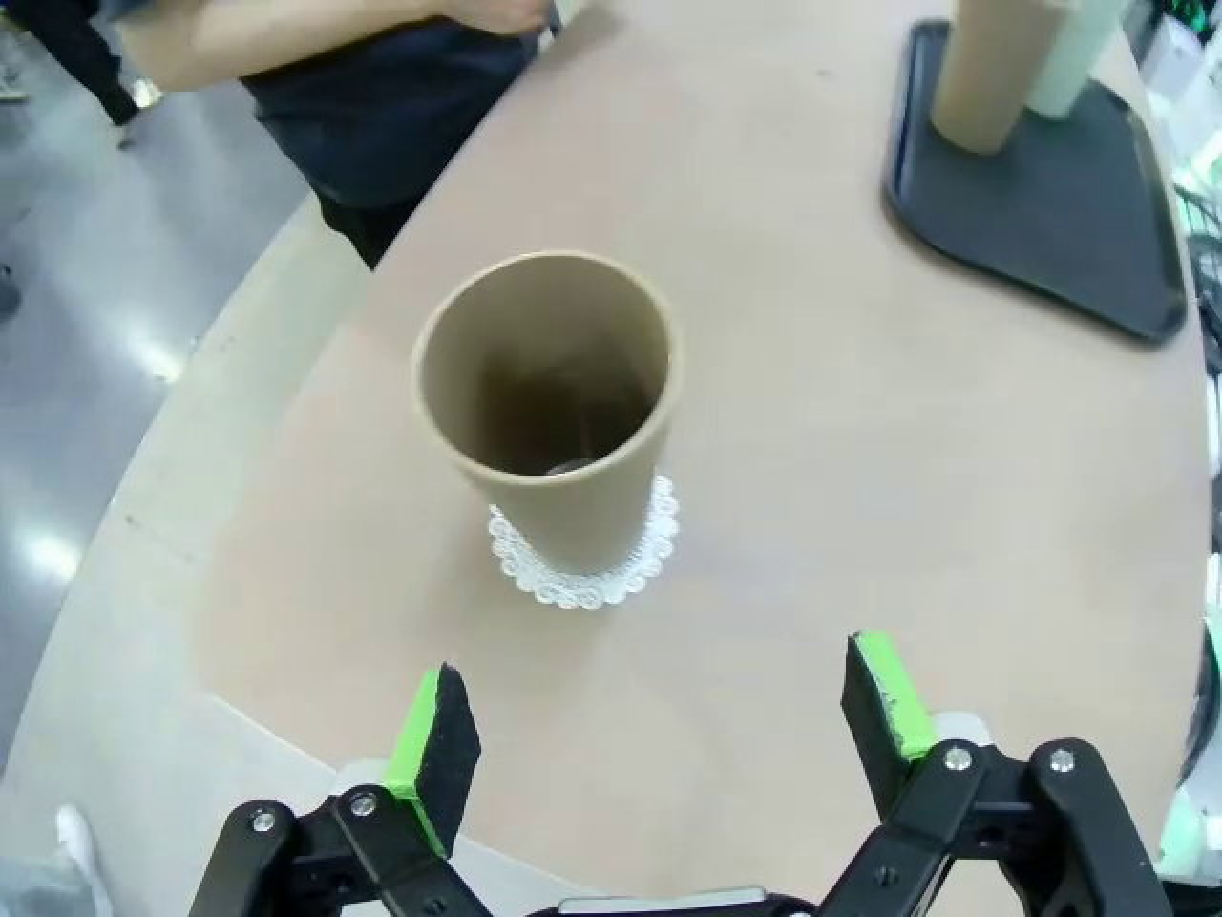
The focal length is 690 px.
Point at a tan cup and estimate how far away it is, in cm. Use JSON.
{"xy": [548, 363], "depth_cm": 29.0}
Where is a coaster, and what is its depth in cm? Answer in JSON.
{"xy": [566, 591], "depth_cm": 34.8}
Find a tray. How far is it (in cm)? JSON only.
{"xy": [1062, 214], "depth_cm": 43.4}
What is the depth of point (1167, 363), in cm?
38.1
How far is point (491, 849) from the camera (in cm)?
30.2
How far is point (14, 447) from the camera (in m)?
1.45
